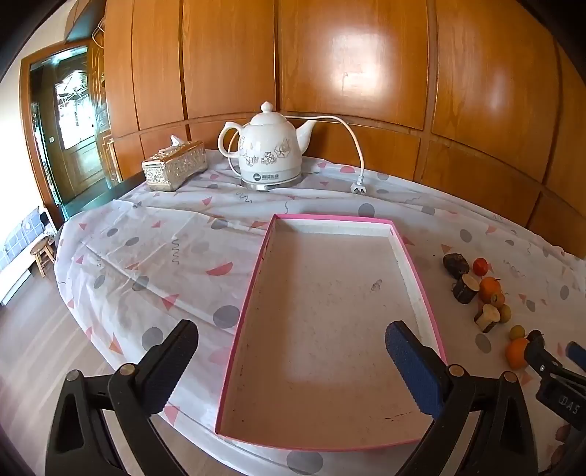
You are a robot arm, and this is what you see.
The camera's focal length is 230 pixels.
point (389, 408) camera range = 5.9 in.
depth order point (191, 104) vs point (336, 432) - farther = Point (191, 104).
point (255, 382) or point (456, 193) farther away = Point (456, 193).
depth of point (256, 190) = 18.7 in.
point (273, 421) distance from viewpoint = 5.8 in.
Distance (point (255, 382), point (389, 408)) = 4.8 in.
